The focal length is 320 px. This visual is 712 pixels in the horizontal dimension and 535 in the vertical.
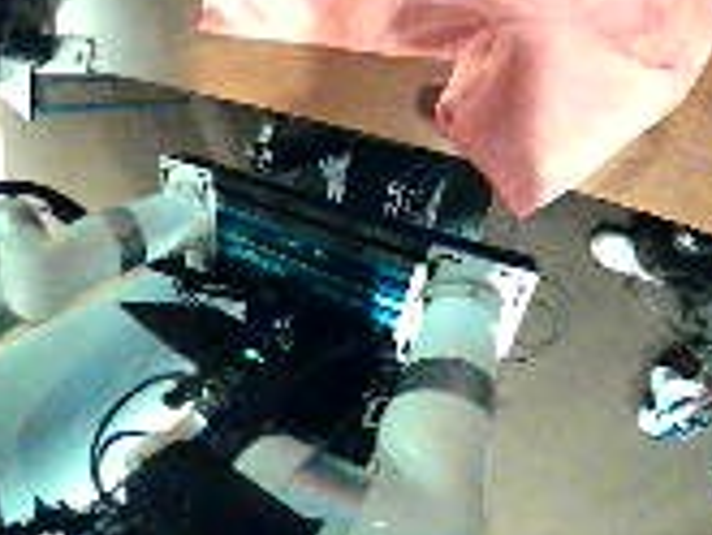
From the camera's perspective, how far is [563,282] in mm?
1006

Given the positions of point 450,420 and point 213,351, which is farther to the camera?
point 213,351

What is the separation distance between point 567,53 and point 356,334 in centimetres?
43.2

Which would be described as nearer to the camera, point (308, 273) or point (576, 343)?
point (308, 273)

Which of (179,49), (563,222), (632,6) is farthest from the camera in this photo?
(563,222)

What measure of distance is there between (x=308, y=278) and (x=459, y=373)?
0.874 feet

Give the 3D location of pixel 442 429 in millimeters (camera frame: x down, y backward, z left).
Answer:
(122, -235, -62)

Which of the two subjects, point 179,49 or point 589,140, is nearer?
point 589,140

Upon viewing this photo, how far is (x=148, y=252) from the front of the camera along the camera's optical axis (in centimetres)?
42.2

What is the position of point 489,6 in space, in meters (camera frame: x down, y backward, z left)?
(-0.208, -0.198, -0.117)

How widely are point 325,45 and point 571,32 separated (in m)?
0.232

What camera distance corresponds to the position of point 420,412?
0.824ft

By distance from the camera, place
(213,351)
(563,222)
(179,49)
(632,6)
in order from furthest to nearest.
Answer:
(563,222)
(213,351)
(179,49)
(632,6)

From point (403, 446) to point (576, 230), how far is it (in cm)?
97.2

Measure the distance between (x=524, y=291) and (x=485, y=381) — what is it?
0.134 m

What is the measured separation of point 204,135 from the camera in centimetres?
134.0

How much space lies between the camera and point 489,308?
1.192 feet

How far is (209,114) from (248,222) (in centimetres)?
112.2

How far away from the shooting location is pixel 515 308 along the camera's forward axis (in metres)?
0.370

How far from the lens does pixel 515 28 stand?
0.663 feet

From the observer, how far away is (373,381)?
0.516 m

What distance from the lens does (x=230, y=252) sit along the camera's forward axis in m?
0.522

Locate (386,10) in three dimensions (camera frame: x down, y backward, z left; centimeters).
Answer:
(-22.8, -23.1, -2.9)
